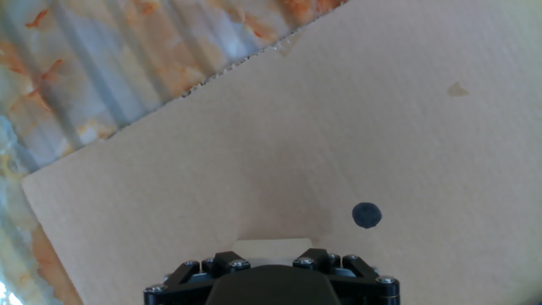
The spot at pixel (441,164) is 0.0 cm above the table.
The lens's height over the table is 30.8 cm.
